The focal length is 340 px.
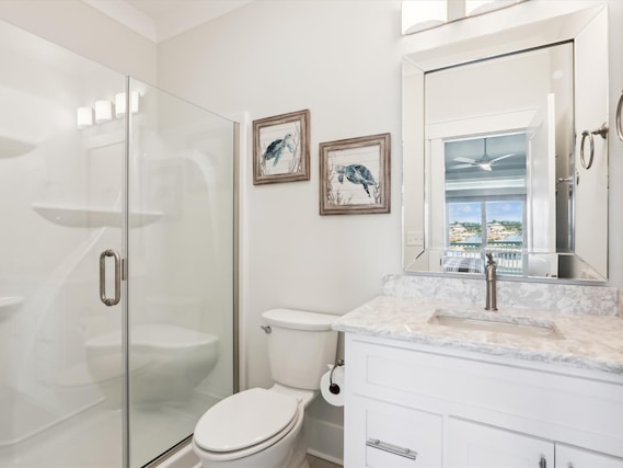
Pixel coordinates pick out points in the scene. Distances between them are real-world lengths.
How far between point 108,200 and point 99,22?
1265 millimetres

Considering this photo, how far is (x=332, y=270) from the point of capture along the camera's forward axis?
1.76 metres

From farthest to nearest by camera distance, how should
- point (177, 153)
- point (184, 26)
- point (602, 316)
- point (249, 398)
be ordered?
1. point (184, 26)
2. point (177, 153)
3. point (249, 398)
4. point (602, 316)

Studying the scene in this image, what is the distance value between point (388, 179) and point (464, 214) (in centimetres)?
38

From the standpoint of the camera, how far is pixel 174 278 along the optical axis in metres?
1.81

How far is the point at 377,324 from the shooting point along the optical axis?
3.63 feet

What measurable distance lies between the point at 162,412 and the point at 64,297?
0.74m

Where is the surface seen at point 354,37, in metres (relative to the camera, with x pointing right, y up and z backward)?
(0.21, 0.98, -1.69)

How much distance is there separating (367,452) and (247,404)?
546mm

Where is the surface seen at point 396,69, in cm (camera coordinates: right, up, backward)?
(40, 77, -159)

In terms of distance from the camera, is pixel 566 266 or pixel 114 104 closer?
pixel 566 266

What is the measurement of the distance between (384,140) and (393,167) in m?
0.13

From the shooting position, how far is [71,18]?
193 centimetres

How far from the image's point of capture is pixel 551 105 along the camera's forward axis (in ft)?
4.30

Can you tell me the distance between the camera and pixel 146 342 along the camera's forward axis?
1.67 meters

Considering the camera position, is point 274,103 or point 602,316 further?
point 274,103

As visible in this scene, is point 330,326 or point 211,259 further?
point 211,259

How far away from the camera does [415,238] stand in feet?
5.07

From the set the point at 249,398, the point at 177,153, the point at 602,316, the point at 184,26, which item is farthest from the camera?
the point at 184,26

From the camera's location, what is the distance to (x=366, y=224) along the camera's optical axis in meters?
1.67

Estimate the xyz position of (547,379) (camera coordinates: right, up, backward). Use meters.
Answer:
(0.60, -0.37, -0.85)

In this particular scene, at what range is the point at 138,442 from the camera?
1.57 m

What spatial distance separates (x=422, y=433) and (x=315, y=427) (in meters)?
0.95
